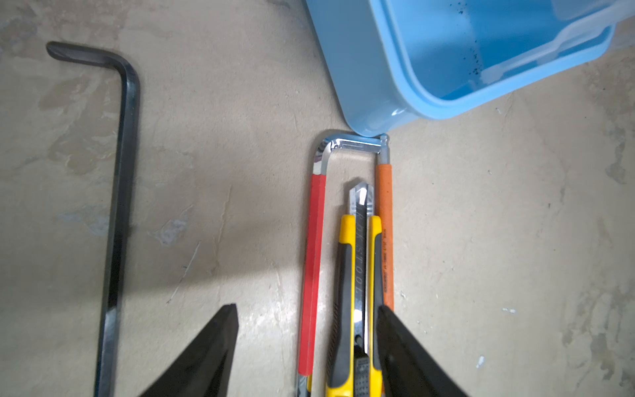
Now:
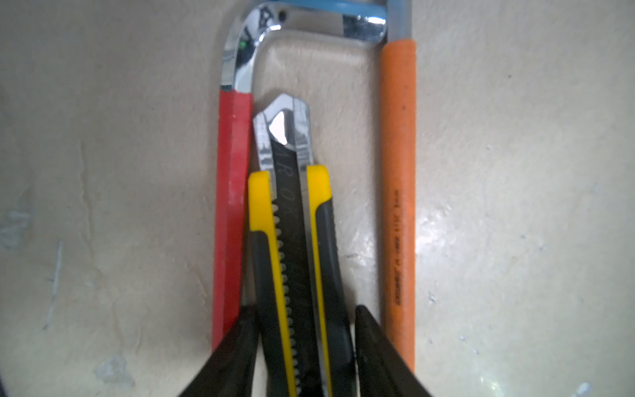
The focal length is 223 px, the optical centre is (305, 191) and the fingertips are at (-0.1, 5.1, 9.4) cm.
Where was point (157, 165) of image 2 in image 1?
[269, 203]
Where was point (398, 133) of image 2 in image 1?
[385, 202]
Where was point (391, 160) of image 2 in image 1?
[384, 214]
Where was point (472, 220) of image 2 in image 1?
[420, 250]
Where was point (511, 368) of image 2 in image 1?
[444, 344]
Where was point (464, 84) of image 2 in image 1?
[415, 184]
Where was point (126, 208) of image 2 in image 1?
[245, 225]
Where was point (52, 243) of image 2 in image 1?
[194, 242]
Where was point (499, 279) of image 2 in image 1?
[434, 285]
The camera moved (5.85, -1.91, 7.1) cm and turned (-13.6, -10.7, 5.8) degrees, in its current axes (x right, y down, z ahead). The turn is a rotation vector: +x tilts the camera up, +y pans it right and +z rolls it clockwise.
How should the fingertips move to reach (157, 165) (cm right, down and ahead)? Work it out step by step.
Same point in image 1: (269, 203)
Lens distortion: small
Without the rotation = (269, 203) rotated by (13.6, 10.7, -5.8) degrees = (310, 151)
Disparity in x = 310 - 157 = 153 px
Pixels from centre = 310 - 305 = 5 px
Depth = (focal length × move right - pixels from centre × move ahead) / disparity = (223 × 5.85 - 5 × 7.1) / 153 = (1304.55 - 35.5) / 153 = 1269.05 / 153 = 8.3 cm
Right of the camera = (x - centre x) × depth / focal length = (157 - 305) × 8.3 / 223 = -5.5 cm
Down from the camera = (y - centre y) × depth / focal length = (165 - 191) × 8.3 / 223 = -1.0 cm
Offset = (right, down, depth) - fingertips = (-5.5, -1.0, 8.3) - (-0.1, 5.1, 9.4) = (-5.4, -6.1, -1.1) cm
If I closed now, would that point be between the fingertips? no
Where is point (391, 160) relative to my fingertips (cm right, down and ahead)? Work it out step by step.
Same point in image 1: (384, 214)
Lens distortion: small
Without the rotation = (384, 214) rotated by (13.6, 10.7, -5.8) degrees = (435, 149)
Disparity in x = 435 - 391 = 44 px
Pixels from centre = 435 - 305 = 130 px
Depth = (focal length × move right - pixels from centre × move ahead) / disparity = (223 × 5.85 - 130 × 7.1) / 44 = (1304.55 - 923) / 44 = 381.55 / 44 = 8.7 cm
Right of the camera = (x - centre x) × depth / focal length = (391 - 305) × 8.7 / 223 = 3.4 cm
Down from the camera = (y - centre y) × depth / focal length = (160 - 191) × 8.7 / 223 = -1.2 cm
Offset = (right, down, depth) - fingertips = (3.4, -1.2, 8.7) - (-0.1, 5.1, 9.4) = (3.5, -6.3, -0.7) cm
If I closed now, would that point be between the fingertips? no
